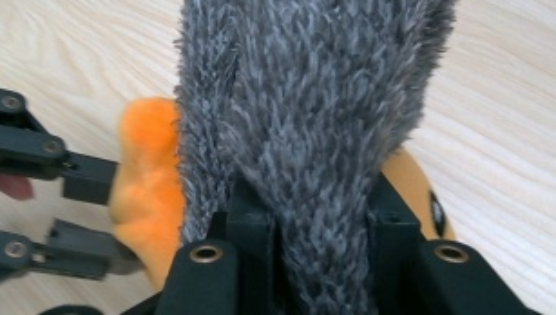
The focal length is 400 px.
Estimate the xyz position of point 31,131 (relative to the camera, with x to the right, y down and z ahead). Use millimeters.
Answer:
(-100, -11, 158)

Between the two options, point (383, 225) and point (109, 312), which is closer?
point (383, 225)

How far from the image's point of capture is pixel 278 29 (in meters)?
0.074

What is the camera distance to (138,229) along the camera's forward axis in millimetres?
114

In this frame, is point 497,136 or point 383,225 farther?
point 497,136

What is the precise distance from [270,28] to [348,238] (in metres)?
0.042

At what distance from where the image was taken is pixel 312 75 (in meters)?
0.073

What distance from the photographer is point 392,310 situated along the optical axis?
0.077m

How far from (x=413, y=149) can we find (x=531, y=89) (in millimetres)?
95

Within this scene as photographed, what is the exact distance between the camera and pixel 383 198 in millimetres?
82

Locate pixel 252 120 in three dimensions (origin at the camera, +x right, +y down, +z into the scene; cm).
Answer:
(-0.5, -0.7, 7.6)

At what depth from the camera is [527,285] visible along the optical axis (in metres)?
0.201

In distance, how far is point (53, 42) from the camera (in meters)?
0.298

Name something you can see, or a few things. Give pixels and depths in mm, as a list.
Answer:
- grey fuzzy cloth (316, 66): 73 mm

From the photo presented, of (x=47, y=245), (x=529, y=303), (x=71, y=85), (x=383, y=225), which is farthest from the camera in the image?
(x=71, y=85)

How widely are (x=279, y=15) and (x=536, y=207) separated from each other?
214mm

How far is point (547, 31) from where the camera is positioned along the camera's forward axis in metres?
0.286

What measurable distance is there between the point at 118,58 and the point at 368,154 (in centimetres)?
26.1
